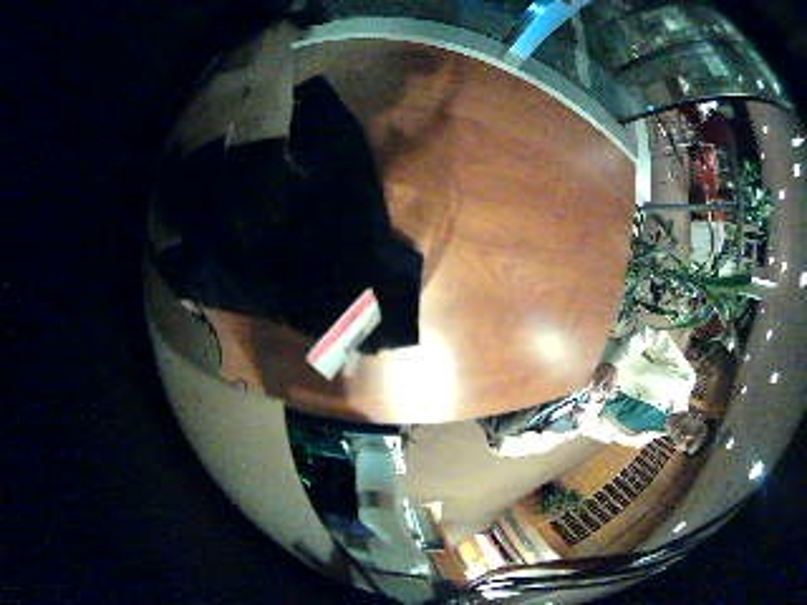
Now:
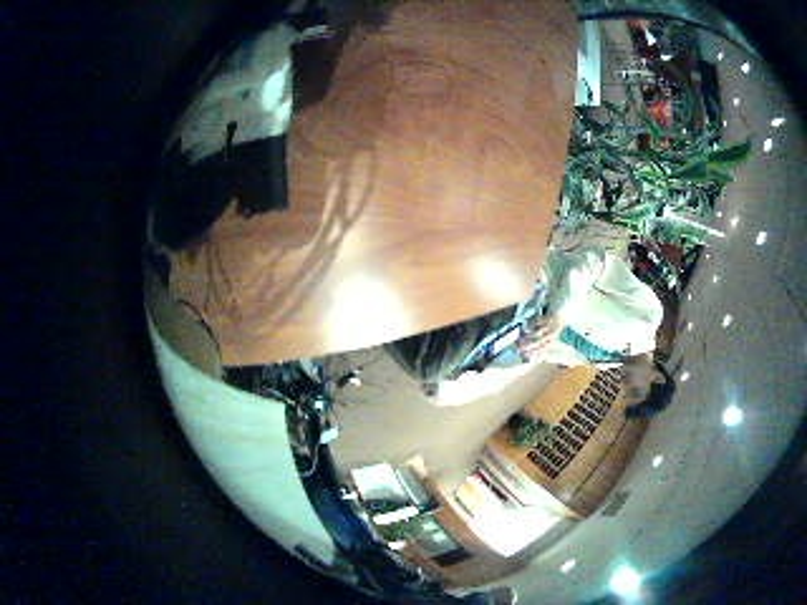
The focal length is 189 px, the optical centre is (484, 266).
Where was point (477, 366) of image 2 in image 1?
[537, 428]
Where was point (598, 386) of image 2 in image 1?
[643, 462]
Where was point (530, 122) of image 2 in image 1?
[598, 301]
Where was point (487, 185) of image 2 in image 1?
[574, 341]
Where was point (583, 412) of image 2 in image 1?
[621, 486]
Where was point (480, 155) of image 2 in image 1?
[573, 329]
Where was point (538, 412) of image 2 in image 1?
[573, 483]
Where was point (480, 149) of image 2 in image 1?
[573, 327]
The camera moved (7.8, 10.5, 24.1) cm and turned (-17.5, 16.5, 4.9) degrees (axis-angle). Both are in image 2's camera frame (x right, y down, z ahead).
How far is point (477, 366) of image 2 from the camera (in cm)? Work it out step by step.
Match in image 1: (537, 428)
Lens distortion: too large to triangulate
Depth by eye ≈ 56.0 cm
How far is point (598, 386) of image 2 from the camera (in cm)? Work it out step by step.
Match in image 1: (643, 462)
Lens distortion: too large to triangulate
Depth by eye ≈ 378.1 cm
